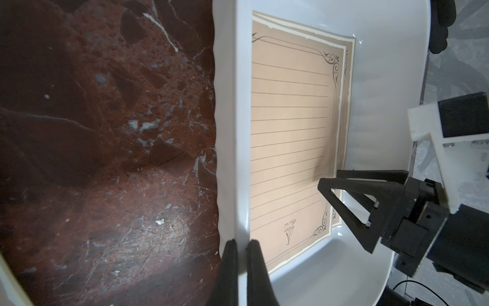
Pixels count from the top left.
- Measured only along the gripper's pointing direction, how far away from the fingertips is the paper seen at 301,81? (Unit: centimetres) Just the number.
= 13.9
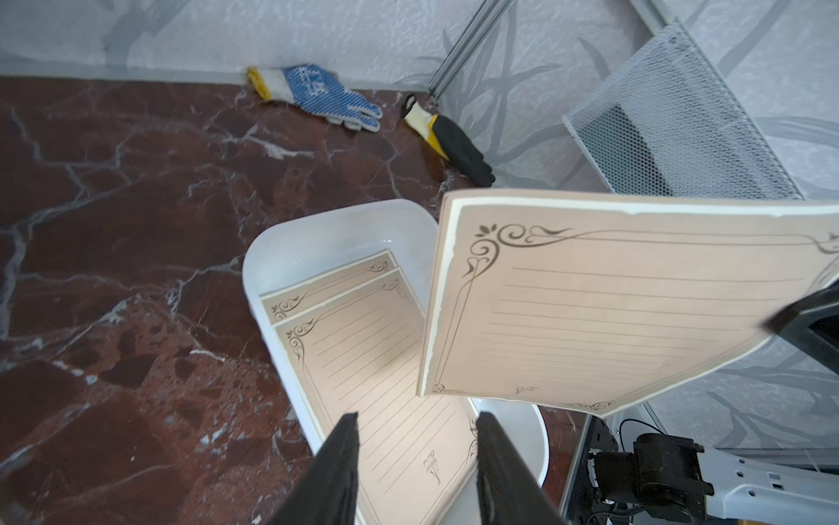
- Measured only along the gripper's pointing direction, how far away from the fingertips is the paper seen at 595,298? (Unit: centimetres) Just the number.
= 5.7
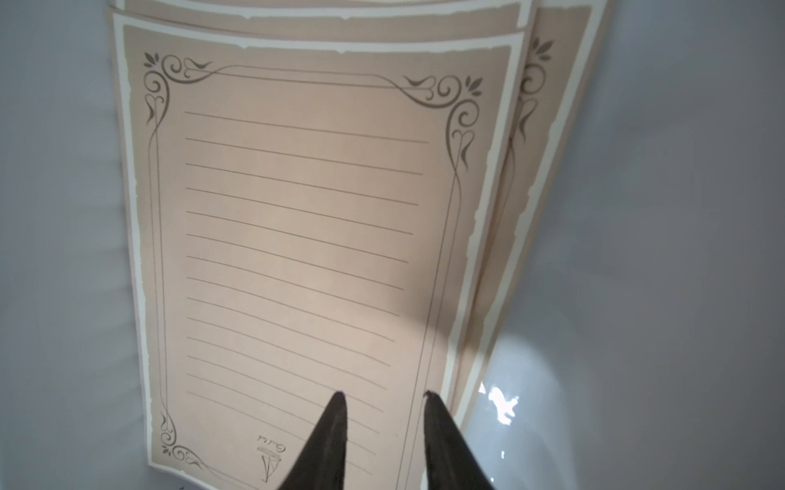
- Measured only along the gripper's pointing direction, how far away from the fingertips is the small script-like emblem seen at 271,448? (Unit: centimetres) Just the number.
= 3.5
